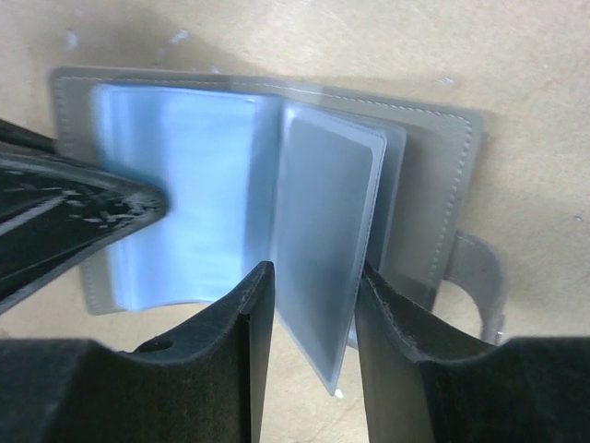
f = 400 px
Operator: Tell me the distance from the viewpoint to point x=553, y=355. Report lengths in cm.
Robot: approx. 3.2 cm
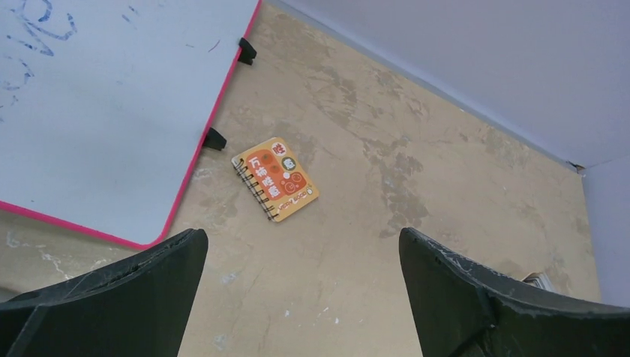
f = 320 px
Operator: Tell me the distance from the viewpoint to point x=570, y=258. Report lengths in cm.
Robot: approx. 67.7 cm
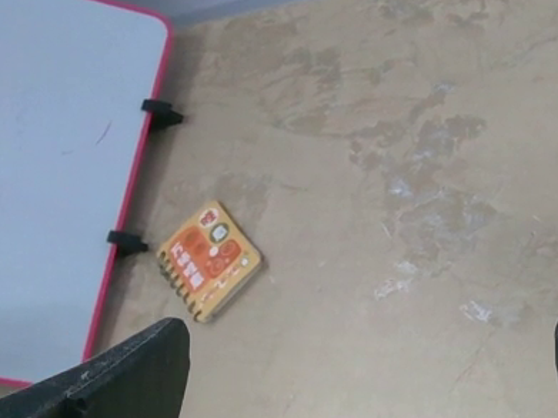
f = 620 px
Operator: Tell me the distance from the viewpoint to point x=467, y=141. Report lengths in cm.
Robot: approx. 50.4 cm
